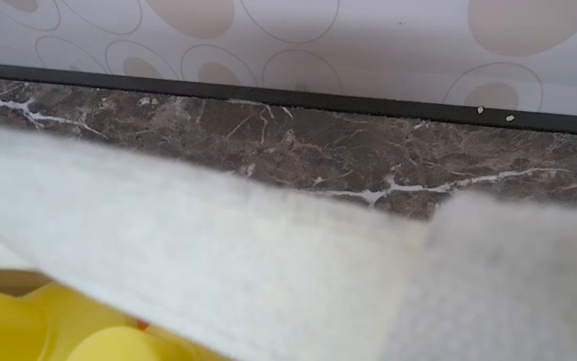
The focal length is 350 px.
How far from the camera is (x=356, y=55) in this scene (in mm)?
400

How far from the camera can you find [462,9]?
0.327m

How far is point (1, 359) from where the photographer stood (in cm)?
10.2

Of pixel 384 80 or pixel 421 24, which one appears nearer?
pixel 421 24

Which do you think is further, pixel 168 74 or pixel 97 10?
pixel 168 74

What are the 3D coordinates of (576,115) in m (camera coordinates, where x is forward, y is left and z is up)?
(0.374, -0.321, 0.066)

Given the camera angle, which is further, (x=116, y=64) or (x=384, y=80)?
(x=116, y=64)

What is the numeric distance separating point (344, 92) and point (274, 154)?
4.76 inches

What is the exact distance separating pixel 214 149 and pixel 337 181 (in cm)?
14.8

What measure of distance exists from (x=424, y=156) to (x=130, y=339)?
0.337m

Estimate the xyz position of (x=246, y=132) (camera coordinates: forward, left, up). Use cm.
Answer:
(42.0, 4.6, 4.9)

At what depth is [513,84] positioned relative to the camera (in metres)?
0.372

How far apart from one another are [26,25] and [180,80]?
0.660 feet

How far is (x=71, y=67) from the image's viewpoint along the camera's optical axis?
0.548m

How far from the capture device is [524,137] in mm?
352

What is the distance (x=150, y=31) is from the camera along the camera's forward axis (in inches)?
17.87

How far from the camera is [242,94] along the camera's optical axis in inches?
18.04

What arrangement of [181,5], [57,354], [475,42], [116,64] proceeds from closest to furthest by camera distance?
[57,354] < [475,42] < [181,5] < [116,64]

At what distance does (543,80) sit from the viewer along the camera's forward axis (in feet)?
1.175

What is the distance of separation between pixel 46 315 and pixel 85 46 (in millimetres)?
470

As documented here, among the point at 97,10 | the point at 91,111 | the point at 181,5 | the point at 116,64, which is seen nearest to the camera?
the point at 181,5

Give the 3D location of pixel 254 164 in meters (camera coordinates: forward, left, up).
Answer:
(0.398, 0.036, 0.014)

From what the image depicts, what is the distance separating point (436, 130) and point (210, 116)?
0.857ft
